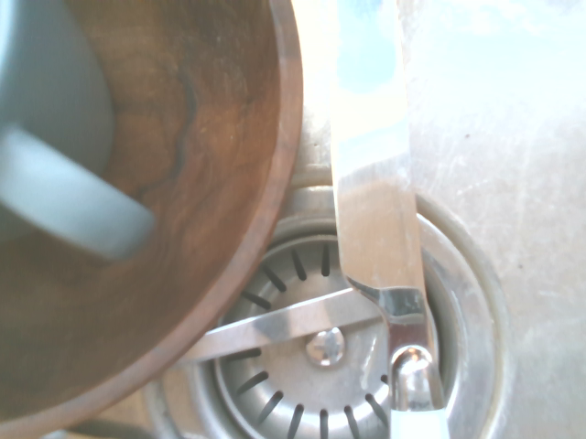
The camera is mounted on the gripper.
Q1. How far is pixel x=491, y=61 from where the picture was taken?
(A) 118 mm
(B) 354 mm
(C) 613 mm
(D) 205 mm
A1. D

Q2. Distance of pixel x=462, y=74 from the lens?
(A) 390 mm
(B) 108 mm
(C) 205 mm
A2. C

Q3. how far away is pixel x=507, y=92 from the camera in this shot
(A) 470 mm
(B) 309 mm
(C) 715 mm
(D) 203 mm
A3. D

